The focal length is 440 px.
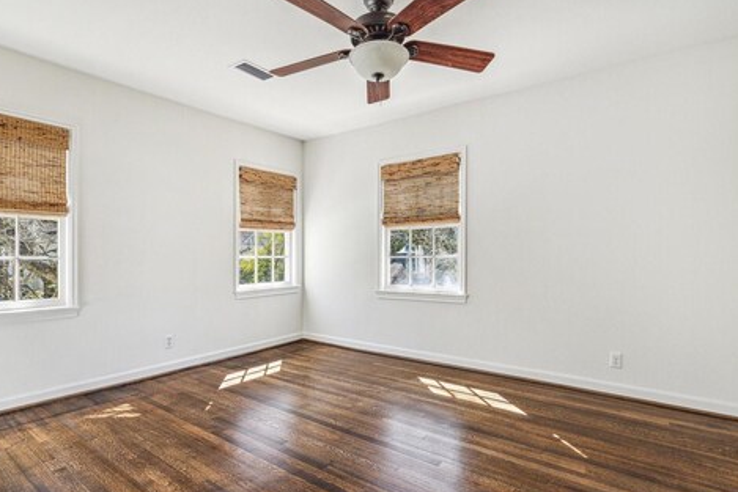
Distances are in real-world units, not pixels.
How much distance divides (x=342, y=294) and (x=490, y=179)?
7.33ft

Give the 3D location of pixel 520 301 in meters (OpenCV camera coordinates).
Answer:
(1.40, 0.53, 4.25)

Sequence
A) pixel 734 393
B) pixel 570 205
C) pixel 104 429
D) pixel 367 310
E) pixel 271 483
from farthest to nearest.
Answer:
pixel 367 310 > pixel 570 205 > pixel 734 393 > pixel 104 429 > pixel 271 483

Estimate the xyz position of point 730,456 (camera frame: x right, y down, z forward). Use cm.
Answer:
(211, 125, 272)

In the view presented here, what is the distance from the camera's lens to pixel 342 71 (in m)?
3.72

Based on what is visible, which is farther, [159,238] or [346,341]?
[346,341]

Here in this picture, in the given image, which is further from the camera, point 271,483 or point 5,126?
point 5,126

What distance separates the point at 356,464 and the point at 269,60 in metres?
2.99

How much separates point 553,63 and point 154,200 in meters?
3.71

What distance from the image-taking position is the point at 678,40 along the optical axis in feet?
11.4

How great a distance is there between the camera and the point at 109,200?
370 centimetres

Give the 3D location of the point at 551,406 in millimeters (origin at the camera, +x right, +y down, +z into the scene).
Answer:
(1399, 1257, 3482)

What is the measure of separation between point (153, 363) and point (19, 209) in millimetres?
1779

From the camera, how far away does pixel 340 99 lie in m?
4.39

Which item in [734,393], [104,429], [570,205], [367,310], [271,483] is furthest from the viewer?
[367,310]

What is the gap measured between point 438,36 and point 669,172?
6.82 feet

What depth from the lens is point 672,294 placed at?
11.8 ft

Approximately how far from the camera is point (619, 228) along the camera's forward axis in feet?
12.5

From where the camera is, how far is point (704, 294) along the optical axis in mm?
3477

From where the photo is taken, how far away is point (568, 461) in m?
2.58

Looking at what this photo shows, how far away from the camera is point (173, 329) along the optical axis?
4210mm

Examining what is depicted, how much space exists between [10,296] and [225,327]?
2076 mm

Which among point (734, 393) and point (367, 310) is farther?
point (367, 310)
